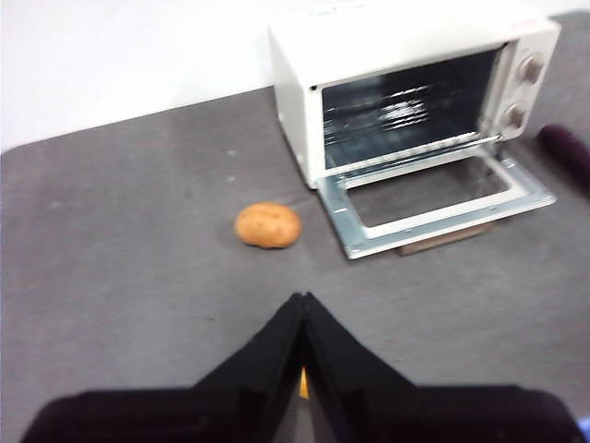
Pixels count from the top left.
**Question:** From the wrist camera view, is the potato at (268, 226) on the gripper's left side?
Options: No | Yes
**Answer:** Yes

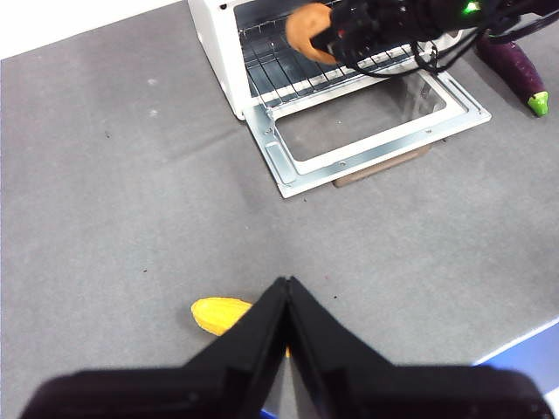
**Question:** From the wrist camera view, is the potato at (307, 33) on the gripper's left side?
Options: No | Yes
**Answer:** No

